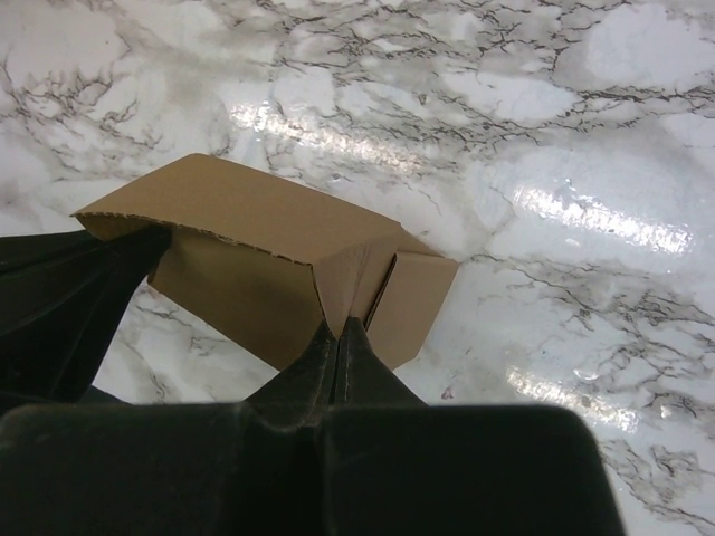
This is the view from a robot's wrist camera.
(1) What is the distance between the camera and the point at column 635, row 64? Give it in millimetres.
Solution: 237
(2) What is the distance between the camera and the point at column 457, row 58? Give it in millimetres.
Solution: 257
(3) What is the distance between the camera and the point at column 568, row 47? Give it in millimetres.
Solution: 243
(4) What is the distance between the camera and the point at column 664, row 356? Give it in millimetres.
Solution: 248
(5) What is the distance between the camera and the point at column 612, row 69? Give it in millimetres.
Solution: 240
(6) What is the distance between the camera and the point at column 287, row 210? Give it in millimetres.
Solution: 149
(7) In three-dimensional space, how far apart are the point at column 612, row 69 and the point at column 664, row 356? Give it in millimetres.
Solution: 164
